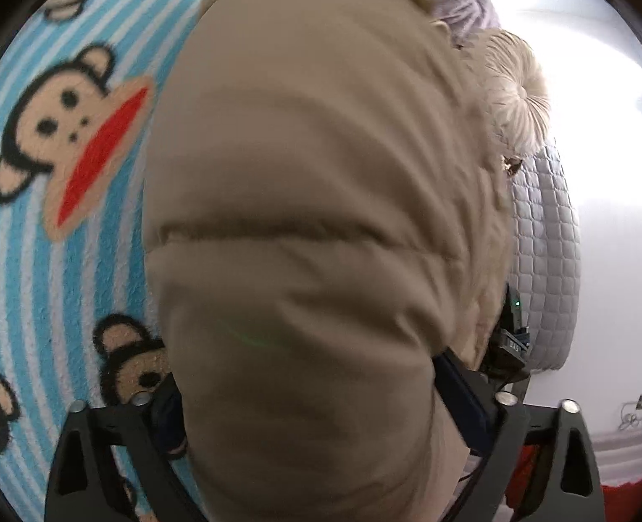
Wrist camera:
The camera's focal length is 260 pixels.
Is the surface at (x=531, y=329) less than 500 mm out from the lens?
nope
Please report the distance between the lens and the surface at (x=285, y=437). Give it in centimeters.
5.9 cm
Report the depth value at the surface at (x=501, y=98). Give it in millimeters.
391 mm
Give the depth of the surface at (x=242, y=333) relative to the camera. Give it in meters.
0.056 m
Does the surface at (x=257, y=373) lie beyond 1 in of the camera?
yep
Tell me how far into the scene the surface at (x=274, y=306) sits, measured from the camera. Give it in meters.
0.055 m
